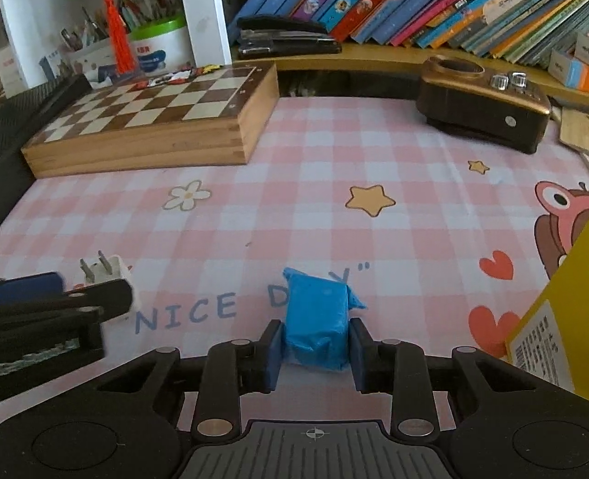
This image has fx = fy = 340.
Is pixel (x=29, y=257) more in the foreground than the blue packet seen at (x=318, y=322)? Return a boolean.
false
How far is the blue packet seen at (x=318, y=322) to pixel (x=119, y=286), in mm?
about 97 mm
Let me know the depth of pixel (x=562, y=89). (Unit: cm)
about 31.5 cm
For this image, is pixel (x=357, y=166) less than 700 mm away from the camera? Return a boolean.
true
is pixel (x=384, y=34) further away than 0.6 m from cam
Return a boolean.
false
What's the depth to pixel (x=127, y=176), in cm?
about 29.8 cm
